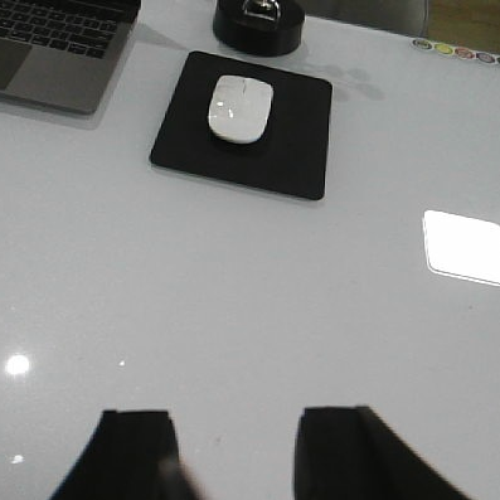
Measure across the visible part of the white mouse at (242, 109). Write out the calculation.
Actual size ≈ 5.8 cm
Edge pixels: (210, 102), (267, 116)
Size in the image = √((267 - 210)² + (116 - 102)²) = 59 px
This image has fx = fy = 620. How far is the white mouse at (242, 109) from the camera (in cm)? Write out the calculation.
Distance = focal length × actual size / size in the image = 620 × 5.8 / 59 = 60.9 cm
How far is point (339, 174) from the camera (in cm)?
59.9
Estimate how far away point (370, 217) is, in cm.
56.6
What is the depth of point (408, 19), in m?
0.832
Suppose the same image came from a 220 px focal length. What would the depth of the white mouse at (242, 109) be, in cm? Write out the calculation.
Distance = focal length × actual size / size in the image = 220 × 5.8 / 59 = 21.6 cm
